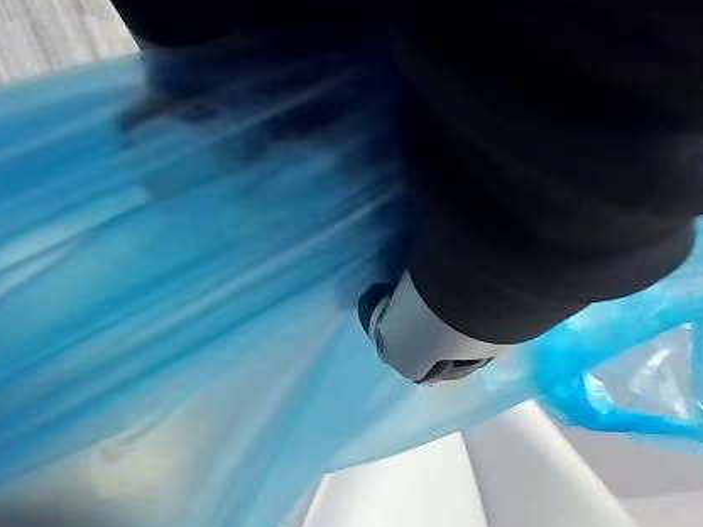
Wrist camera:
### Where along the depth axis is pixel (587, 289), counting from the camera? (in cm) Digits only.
6.3

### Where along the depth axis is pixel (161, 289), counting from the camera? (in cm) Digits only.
10.9

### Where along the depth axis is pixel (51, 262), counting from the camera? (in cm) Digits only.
10.9

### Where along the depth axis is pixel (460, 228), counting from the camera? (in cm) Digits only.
6.4

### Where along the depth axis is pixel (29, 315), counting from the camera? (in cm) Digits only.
11.2

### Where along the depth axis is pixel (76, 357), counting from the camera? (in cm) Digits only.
11.5

